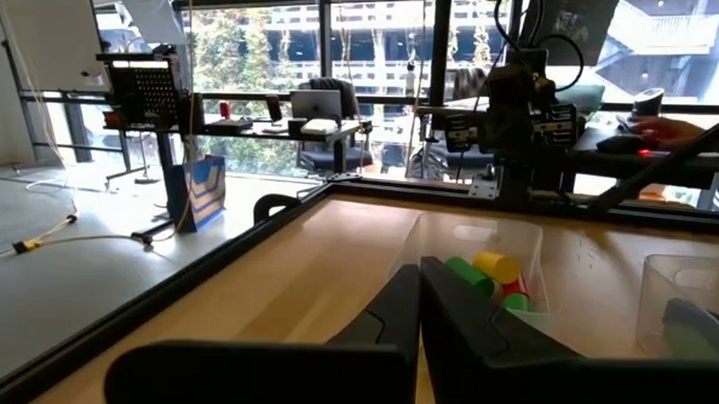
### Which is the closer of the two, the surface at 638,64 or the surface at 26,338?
the surface at 26,338

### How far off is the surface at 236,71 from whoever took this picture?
3.30 meters

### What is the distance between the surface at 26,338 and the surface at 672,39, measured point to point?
3.62 meters

